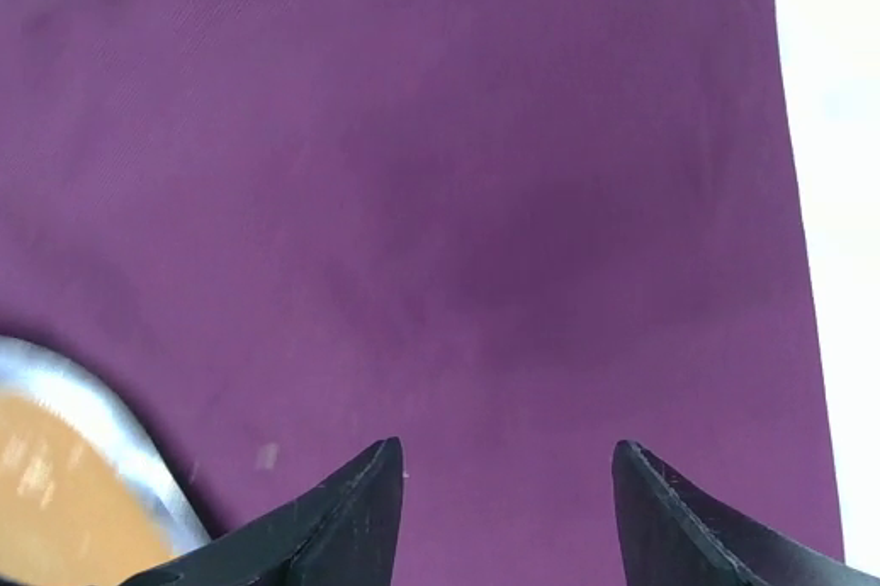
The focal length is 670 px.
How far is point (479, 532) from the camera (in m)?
0.211
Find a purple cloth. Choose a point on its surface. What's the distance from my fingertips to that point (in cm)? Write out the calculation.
Where the fingertips would meet: pixel (506, 456), depth: about 14.9 cm
Purple cloth: pixel (462, 204), depth: about 15.9 cm
Forward = object depth - fingertip depth = 15.9 - 14.9 = 1.0 cm
Right of the fingertips: about -1.1 cm
Down from the fingertips: about -5.9 cm
Distance = sqrt(forward^2 + right^2 + down^2) = sqrt(1.0^2 + (-1.1)^2 + (-5.9)^2) = 6.1 cm
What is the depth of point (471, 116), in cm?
14.9
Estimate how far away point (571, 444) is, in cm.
19.3
